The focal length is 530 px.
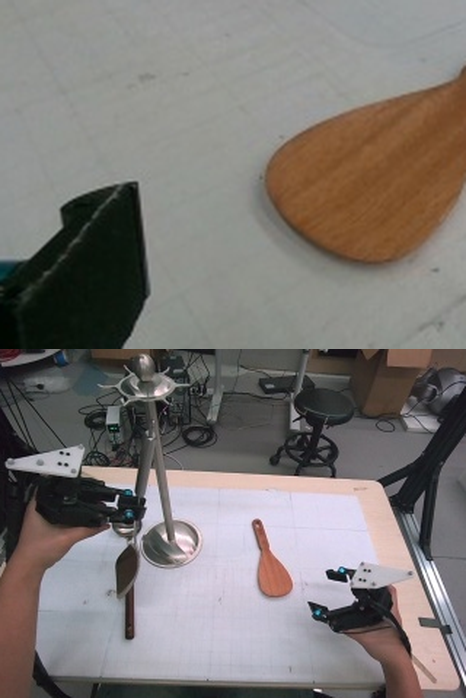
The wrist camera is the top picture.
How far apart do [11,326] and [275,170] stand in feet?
0.539

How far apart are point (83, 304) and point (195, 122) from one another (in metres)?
0.184

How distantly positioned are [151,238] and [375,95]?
0.133 m

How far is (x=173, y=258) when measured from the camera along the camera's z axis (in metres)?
0.209

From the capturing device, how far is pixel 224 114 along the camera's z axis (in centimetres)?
26.2

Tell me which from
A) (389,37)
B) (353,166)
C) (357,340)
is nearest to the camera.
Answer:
(357,340)

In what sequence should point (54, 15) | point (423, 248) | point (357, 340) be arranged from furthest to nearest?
1. point (54, 15)
2. point (423, 248)
3. point (357, 340)

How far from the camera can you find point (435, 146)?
228 millimetres

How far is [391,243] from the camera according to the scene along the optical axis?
195 mm

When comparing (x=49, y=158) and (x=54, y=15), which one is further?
(x=54, y=15)

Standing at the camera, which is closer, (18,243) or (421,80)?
(18,243)

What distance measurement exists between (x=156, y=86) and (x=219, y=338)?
144 mm

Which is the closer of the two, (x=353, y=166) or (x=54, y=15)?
(x=353, y=166)

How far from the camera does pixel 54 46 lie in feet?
1.011

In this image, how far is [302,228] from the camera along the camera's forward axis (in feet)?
0.666

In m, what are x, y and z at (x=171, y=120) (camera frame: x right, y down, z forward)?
(-0.029, -0.026, 0.262)

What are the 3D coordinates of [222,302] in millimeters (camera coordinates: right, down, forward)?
(-4, 47, 195)

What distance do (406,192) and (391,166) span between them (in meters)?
0.016

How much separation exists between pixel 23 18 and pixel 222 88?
13.9 cm

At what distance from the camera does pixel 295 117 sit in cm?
25.7

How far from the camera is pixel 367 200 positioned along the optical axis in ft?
0.691

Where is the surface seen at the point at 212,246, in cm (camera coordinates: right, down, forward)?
(-0.8, 2.8, 21.1)

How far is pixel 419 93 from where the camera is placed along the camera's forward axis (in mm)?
252
